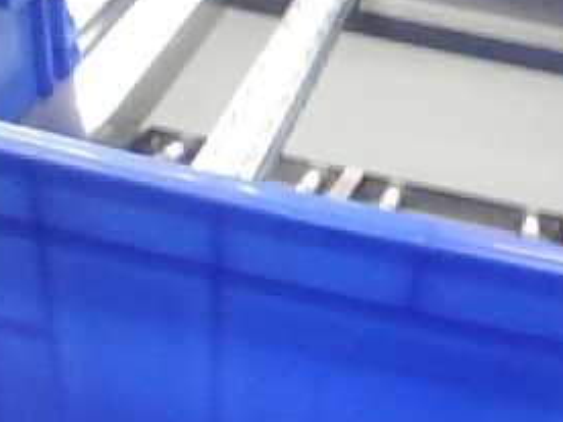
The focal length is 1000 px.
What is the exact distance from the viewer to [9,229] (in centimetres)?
36.4

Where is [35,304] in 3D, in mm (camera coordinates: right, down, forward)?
(-90, 35, 382)

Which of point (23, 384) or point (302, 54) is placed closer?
point (23, 384)

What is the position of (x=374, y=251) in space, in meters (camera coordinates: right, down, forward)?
(0.030, 0.013, 0.325)

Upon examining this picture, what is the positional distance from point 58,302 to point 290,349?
0.287ft

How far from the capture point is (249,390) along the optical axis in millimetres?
378

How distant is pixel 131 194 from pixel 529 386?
0.495 feet

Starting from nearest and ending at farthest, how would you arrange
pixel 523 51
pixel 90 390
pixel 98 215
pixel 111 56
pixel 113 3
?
pixel 98 215 → pixel 90 390 → pixel 111 56 → pixel 113 3 → pixel 523 51

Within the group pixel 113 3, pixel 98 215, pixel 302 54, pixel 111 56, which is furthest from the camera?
pixel 113 3

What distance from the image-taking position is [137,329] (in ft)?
1.23

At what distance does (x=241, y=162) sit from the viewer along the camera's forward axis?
0.64 metres

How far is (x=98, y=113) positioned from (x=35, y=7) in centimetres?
7.0

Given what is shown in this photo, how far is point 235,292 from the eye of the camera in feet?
1.16

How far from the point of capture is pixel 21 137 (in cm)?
34.9

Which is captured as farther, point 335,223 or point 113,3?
point 113,3

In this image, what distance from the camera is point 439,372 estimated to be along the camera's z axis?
348mm

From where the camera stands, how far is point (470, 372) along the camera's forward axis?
1.132 ft

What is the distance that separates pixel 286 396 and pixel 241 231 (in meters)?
0.08

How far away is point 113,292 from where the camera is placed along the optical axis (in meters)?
0.37

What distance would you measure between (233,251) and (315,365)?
0.06m

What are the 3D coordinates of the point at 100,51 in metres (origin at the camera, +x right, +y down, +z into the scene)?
(-0.121, -0.107, 0.712)

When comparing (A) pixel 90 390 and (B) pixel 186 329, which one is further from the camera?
(A) pixel 90 390

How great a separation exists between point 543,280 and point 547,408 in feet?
0.19
